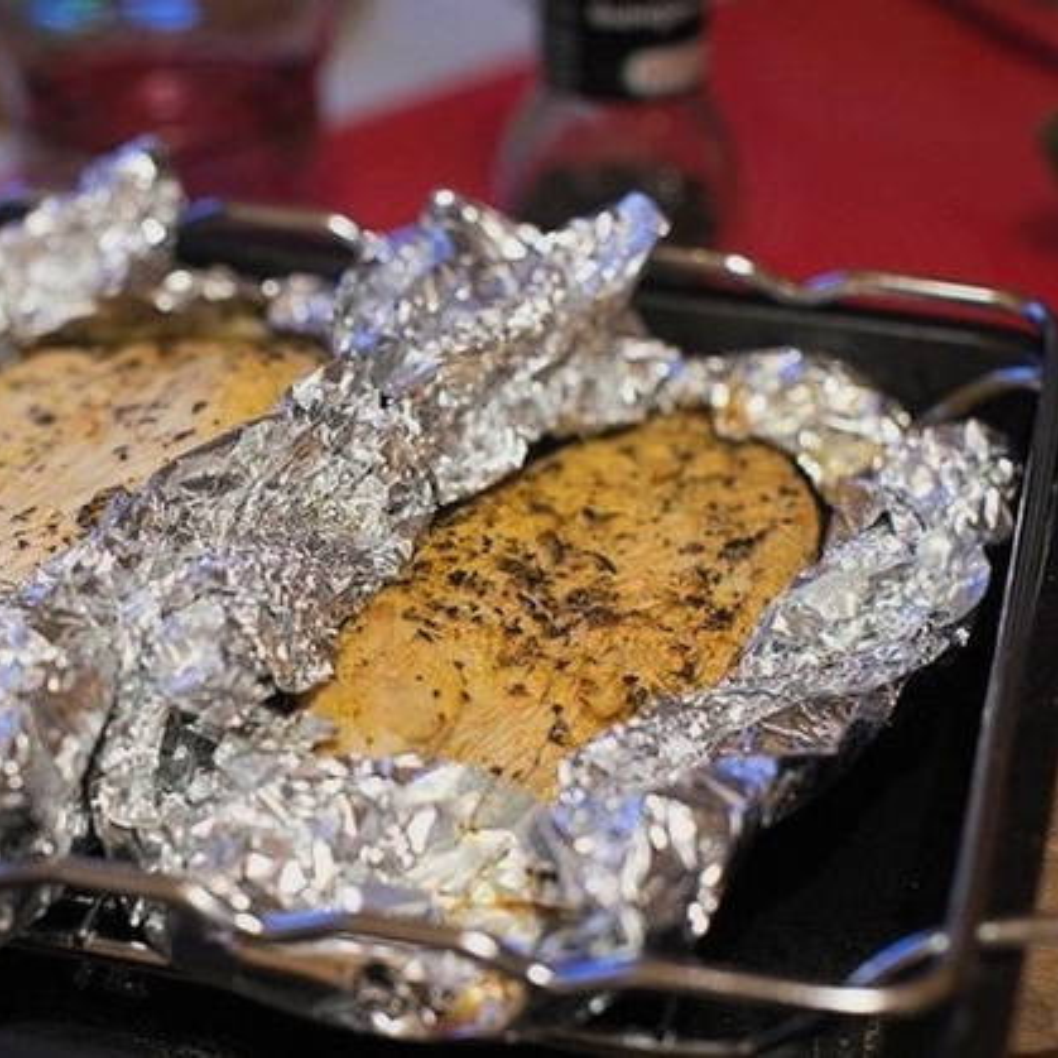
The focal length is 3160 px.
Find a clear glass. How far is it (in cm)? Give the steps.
Location: (619, 160)
Endpoints: (501, 152), (733, 167)
Span in the image = sqrt((733 - 501)^2 + (167 - 152)^2) = 232 px
Physical span: about 6.4 cm
Distance from the camera = focal length * physical span / span in the image = 3160 * 6.4 / 232 = 87.2 cm
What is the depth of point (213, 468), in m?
0.651
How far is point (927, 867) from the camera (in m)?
0.635
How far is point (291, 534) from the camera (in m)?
0.649
